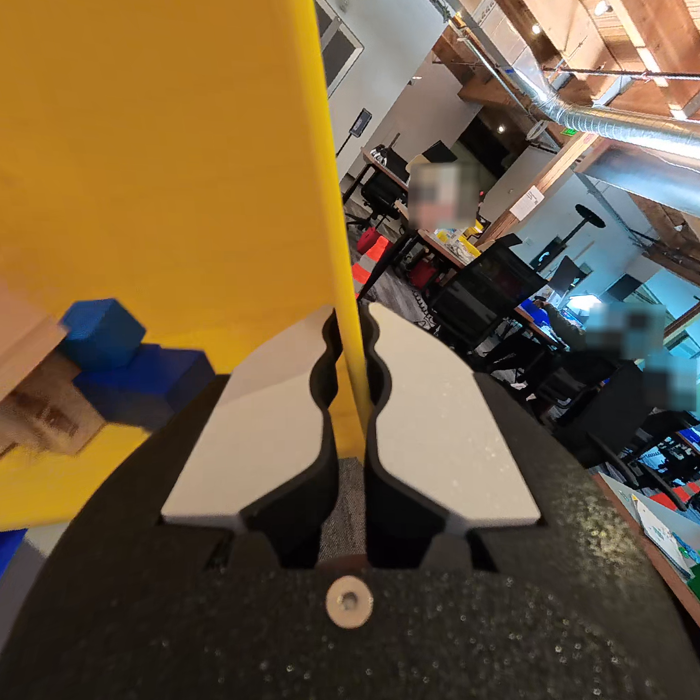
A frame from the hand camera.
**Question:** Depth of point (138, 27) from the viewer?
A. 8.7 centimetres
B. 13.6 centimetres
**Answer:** B

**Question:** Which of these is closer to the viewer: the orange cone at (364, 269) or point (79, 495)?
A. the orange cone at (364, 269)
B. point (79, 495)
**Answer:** B

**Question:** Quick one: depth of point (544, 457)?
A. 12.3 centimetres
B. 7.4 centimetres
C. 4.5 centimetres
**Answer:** B

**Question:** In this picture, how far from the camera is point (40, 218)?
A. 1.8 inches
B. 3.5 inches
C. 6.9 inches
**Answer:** C

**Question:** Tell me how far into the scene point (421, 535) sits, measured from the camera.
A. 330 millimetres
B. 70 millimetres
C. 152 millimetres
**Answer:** B

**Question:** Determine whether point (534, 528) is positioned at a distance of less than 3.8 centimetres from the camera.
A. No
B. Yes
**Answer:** A

